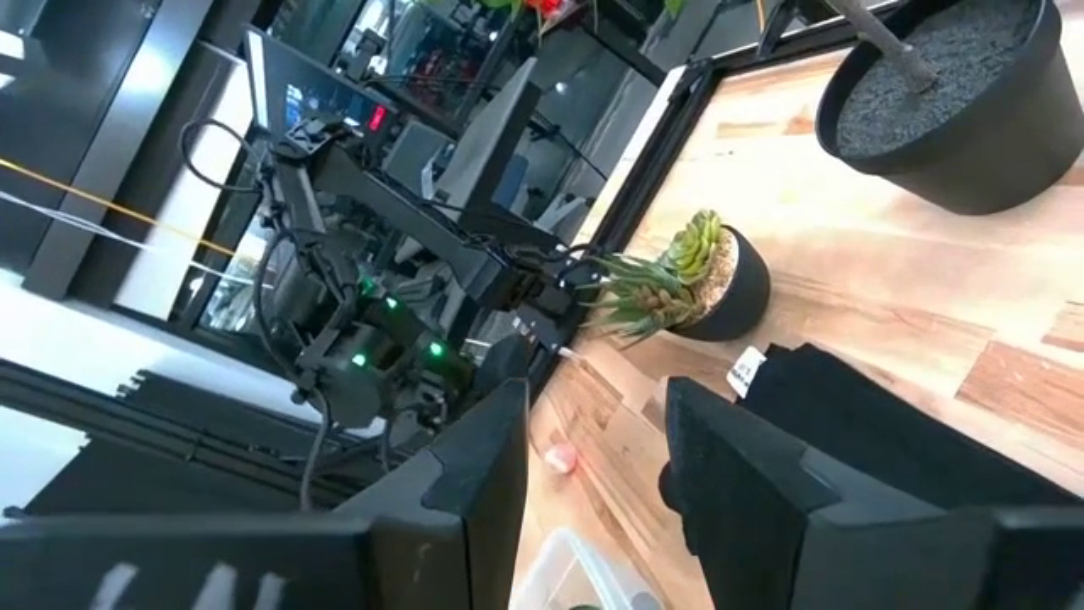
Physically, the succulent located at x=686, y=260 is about 56 millimetres in length.
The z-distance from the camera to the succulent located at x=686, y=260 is 459 millimetres.
